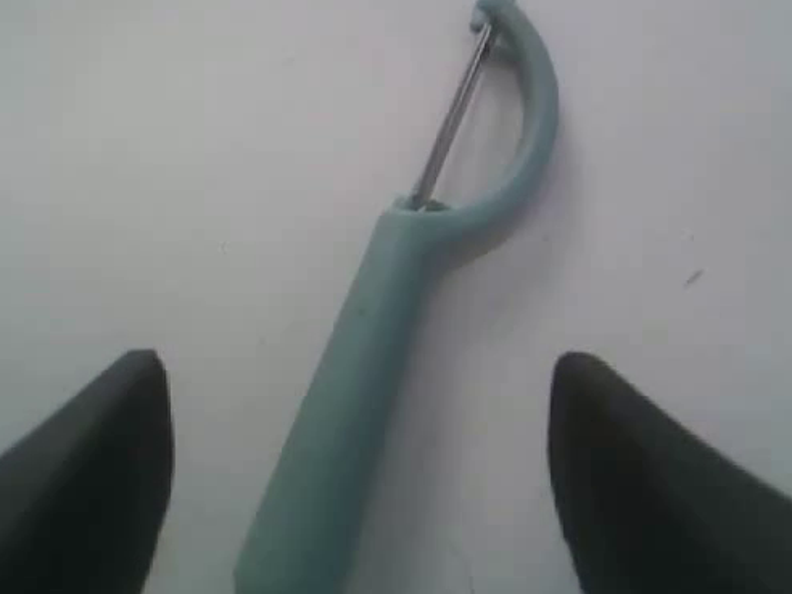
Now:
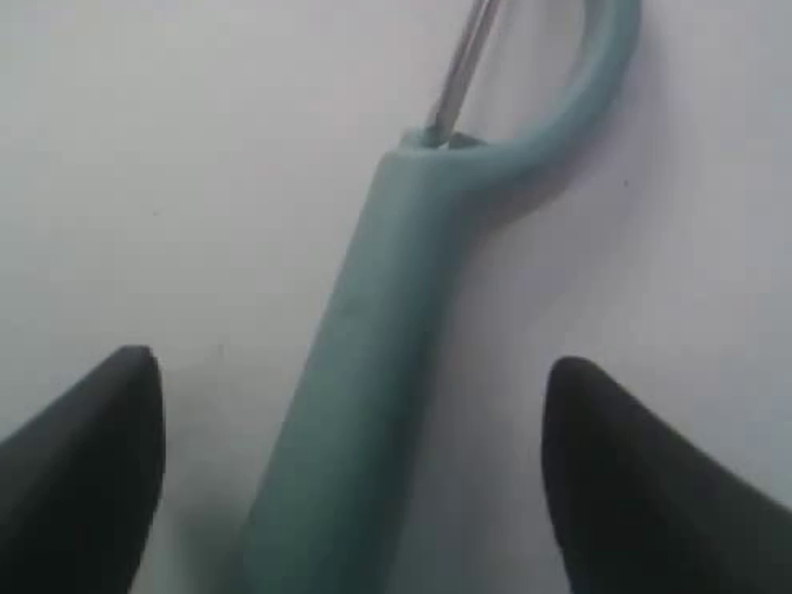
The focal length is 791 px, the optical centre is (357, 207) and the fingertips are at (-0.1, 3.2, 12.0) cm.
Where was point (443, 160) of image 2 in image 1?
[422, 219]
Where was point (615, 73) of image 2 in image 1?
[541, 163]
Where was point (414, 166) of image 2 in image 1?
[402, 223]
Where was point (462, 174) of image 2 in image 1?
[435, 230]
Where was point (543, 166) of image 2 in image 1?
[489, 226]
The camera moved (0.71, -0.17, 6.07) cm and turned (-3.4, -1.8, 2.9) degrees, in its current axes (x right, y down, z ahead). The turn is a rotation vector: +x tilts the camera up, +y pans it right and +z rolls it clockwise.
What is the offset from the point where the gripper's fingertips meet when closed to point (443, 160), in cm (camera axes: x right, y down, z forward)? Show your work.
Same point in image 1: (422, 219)
Lens distortion: small
Corrected for the turn = (422, 219) rotated by (3.4, 1.8, -2.9) degrees = (447, 168)
Parallax in y = 168 - 160 = 8 px, too small to triangulate
Estimated depth ≈ 13.1 cm
Right of the camera = (x - centre x) × depth / focal length = (443 - 357) × 13.1 / 791 = 1.4 cm
Down from the camera = (y - centre y) × depth / focal length = (160 - 207) × 13.1 / 791 = -0.8 cm
Offset = (right, down, depth) - fingertips = (1.4, -0.8, 13.1) - (-0.1, 3.2, 12.0) = (1.5, -4.0, 1.1) cm
Between the fingers? no
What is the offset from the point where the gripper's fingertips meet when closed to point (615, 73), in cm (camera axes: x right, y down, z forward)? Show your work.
Same point in image 1: (541, 163)
Lens distortion: small
Corrected for the turn = (541, 163) rotated by (3.4, 1.8, -2.9) degrees = (565, 105)
Parallax in x = 565 - 615 = -50 px
Pixels from centre = 565 - 357 = 208 px
Depth = (focal length × move right - pixels from centre × move ahead) / parallax = (791 × 0.71 - 208 × 6.07) / (-50) = (561.61 - 1262.56) / (-50) = -700.95 / (-50) = 14.0 cm
Right of the camera = (x - centre x) × depth / focal length = (615 - 357) × 14.0 / 791 = 4.6 cm
Down from the camera = (y - centre y) × depth / focal length = (73 - 207) × 14.0 / 791 = -2.4 cm
Offset = (right, down, depth) - fingertips = (4.6, -2.4, 14.0) - (-0.1, 3.2, 12.0) = (4.7, -5.6, 2.0) cm
Between the fingers? no
